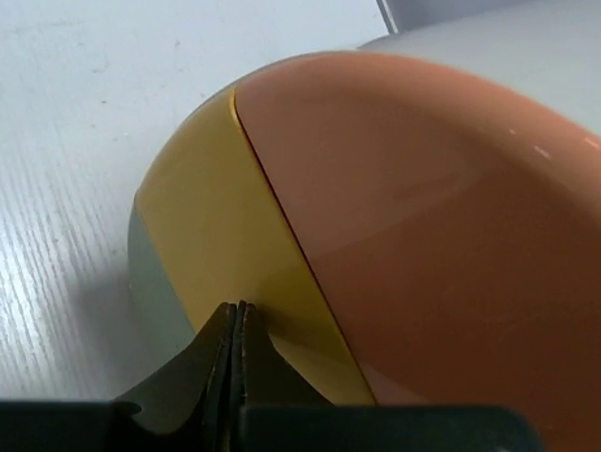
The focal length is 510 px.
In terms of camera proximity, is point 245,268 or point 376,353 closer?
point 376,353

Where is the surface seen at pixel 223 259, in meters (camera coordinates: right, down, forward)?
(-0.023, 0.010, 0.151)

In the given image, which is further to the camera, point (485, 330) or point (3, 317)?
point (3, 317)

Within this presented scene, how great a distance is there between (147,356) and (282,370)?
19.6cm

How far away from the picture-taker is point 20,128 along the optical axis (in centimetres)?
26.4

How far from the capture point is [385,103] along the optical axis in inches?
3.52

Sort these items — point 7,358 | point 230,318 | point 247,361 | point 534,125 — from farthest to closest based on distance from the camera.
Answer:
point 7,358, point 230,318, point 247,361, point 534,125

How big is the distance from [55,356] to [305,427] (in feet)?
0.816

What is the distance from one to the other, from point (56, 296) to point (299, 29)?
0.266 meters

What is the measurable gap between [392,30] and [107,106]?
0.285 metres

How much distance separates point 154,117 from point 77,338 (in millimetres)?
139

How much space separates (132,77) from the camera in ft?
1.011

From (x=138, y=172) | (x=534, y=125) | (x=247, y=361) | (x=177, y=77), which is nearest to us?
(x=534, y=125)

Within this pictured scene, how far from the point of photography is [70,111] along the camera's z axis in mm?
281

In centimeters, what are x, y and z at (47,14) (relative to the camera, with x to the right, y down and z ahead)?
(-14.6, -12.2, 28.9)

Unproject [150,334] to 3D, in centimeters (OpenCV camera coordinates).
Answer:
(-8.3, 5.9, 27.1)

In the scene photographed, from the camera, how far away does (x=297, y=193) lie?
11.4cm

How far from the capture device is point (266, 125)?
4.48 inches

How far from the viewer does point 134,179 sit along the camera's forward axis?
0.291m

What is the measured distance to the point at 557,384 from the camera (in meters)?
0.086

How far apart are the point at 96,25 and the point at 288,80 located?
25.1cm

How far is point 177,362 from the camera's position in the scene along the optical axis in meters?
0.095

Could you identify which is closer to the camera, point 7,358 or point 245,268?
point 245,268
